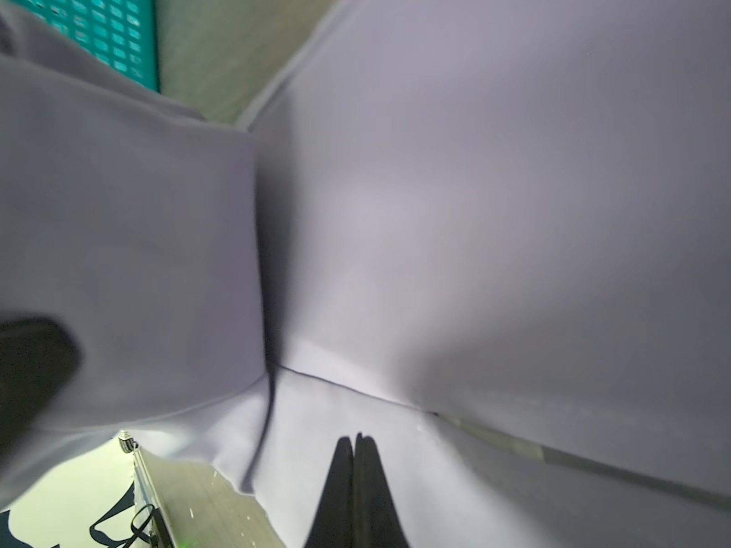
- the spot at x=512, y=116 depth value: 78 millimeters
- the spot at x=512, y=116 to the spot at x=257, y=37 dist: 154 millimeters
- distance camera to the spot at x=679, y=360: 65 millimeters
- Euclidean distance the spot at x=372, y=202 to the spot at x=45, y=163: 88 millimeters
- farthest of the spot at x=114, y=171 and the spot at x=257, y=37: the spot at x=257, y=37
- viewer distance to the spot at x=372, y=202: 106 millimeters
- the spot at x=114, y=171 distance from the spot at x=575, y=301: 128 millimeters
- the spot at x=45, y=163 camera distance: 75 millimeters
